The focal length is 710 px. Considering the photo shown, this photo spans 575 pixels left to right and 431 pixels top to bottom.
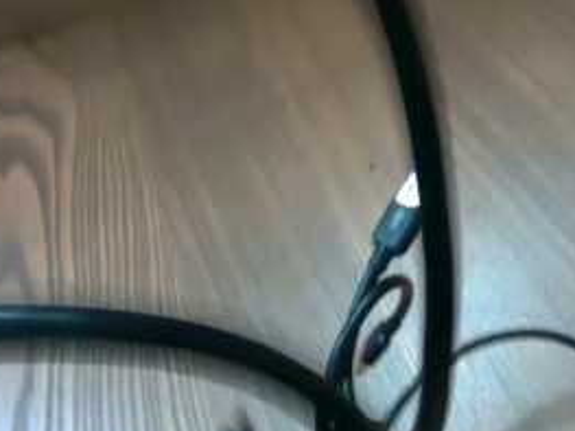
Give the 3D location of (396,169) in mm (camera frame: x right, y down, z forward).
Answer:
(85, -35, 538)

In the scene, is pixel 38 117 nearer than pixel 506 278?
No

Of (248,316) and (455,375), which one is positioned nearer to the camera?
(455,375)

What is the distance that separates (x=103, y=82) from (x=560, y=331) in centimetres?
50.1

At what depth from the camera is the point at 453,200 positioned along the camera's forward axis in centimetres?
50.1

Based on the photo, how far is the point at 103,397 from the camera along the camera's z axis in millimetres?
482

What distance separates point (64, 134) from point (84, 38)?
0.493 feet

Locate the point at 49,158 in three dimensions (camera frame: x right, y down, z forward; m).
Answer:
(-0.203, -0.048, 0.668)

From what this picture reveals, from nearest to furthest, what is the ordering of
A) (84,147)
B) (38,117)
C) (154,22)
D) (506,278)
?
(506,278) → (84,147) → (38,117) → (154,22)

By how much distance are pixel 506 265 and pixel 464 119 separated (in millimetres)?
149

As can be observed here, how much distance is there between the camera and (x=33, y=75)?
0.767m

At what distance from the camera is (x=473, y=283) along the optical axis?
17.72 inches

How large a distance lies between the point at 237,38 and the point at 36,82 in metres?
0.205

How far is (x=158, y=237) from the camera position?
563 millimetres

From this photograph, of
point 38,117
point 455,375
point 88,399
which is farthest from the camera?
point 38,117

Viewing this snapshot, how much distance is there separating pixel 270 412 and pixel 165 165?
258 mm

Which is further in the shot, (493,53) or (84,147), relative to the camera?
(84,147)

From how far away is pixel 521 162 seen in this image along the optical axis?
19.91 inches

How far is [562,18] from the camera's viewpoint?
0.599 meters

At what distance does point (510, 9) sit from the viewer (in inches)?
24.64

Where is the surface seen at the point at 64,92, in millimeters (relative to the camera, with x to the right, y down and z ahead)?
(-207, -116, 731)

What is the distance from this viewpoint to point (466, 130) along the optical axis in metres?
0.544

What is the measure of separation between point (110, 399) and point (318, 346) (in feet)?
0.455
